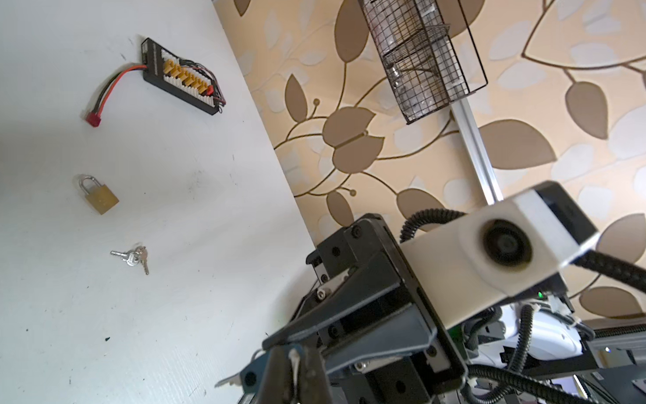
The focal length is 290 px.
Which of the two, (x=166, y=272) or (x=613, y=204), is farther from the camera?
(x=613, y=204)

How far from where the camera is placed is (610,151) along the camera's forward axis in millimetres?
590

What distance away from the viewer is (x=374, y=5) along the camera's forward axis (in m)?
0.547

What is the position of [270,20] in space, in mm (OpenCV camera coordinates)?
(-135, -421, 717)

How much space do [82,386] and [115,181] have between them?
7.98 inches

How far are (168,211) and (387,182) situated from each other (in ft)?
1.650

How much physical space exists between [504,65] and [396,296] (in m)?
0.615

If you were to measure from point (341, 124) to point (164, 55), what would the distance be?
40.9 centimetres

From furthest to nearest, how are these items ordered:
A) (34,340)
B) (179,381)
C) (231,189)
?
(231,189), (179,381), (34,340)

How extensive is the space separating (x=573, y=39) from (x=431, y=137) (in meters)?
0.271

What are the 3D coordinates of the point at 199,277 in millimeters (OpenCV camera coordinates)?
(-178, 101, 405)

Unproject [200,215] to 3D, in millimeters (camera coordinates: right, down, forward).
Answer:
(-193, 19, 442)

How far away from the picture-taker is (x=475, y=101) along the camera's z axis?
24.76 inches

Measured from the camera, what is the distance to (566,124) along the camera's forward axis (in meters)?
0.598

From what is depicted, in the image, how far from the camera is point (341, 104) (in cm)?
71.6

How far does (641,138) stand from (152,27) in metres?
0.875

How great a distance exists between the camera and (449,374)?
16.5 centimetres

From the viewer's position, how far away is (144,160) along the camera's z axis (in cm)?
38.2

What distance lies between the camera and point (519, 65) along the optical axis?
0.596 m

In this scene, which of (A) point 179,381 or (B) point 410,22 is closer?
(A) point 179,381

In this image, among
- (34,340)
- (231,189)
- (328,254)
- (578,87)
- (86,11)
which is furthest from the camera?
(578,87)

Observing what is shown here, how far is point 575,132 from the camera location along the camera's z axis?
59.8 centimetres

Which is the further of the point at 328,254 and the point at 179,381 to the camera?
the point at 179,381
